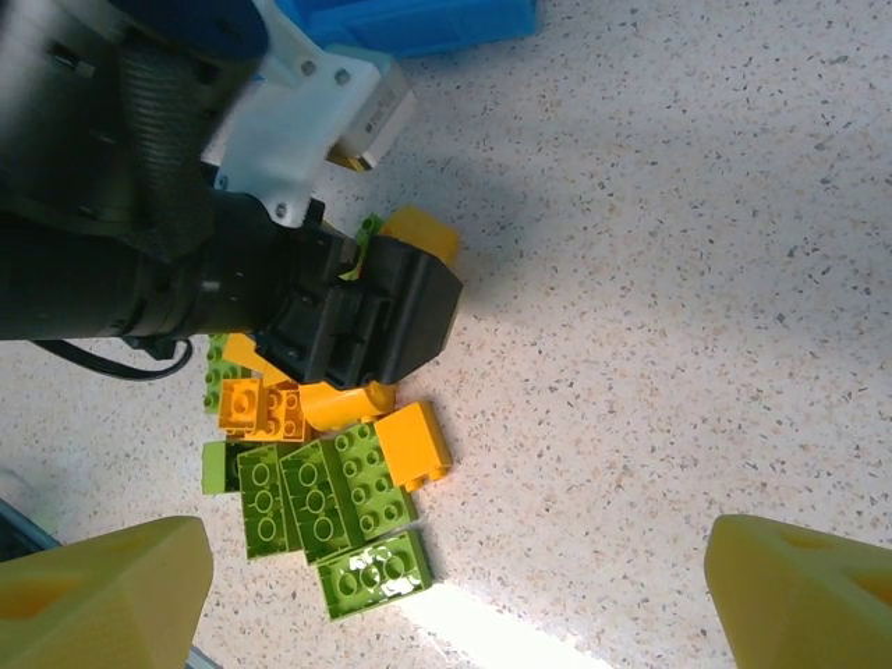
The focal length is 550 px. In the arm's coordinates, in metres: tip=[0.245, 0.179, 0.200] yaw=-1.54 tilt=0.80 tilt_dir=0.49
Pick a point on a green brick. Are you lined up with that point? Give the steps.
Green brick: pixel (382, 505)
Spot straight below the gripper: (619, 496)
Error right in the image ~ -0.127 m
Error up in the image ~ -0.006 m
Image right, in the arm's axes = (cos(yaw), sin(yaw)) = (cos(-1.54), sin(-1.54)) = (0.031, -1.000)
Image up, in the arm's axes = (-sin(yaw), cos(yaw)) = (1.000, 0.031)
Move = error right * image right + error up * image up = -0.127 * (0.031, -1.000) + (-0.006) * (1.000, 0.031) = (-0.010, 0.127) m
Goal = tip + move = (0.245, 0.179) + (-0.010, 0.127) = (0.235, 0.306) m
Length of the move = sqrt((-0.010)**2 + 0.127**2) = 0.127 m
Lined up (within 0.02 m)? 0.127 >= 0.02, so no
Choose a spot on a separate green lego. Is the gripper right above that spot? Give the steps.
Separate green lego: pixel (388, 570)
Spot straight below the gripper: (619, 496)
Error right in the image ~ -0.122 m
Error up in the image ~ -0.040 m
Image right, in the arm's axes = (cos(yaw), sin(yaw)) = (cos(-1.54), sin(-1.54)) = (0.031, -1.000)
Image up, in the arm's axes = (-sin(yaw), cos(yaw)) = (1.000, 0.031)
Move = error right * image right + error up * image up = -0.122 * (0.031, -1.000) + (-0.040) * (1.000, 0.031) = (-0.044, 0.121) m
Goal = tip + move = (0.245, 0.179) + (-0.044, 0.121) = (0.201, 0.300) m
Length of the move = sqrt((-0.044)**2 + 0.121**2) = 0.129 m
Lined up (within 0.02 m)? 0.129 >= 0.02, so no
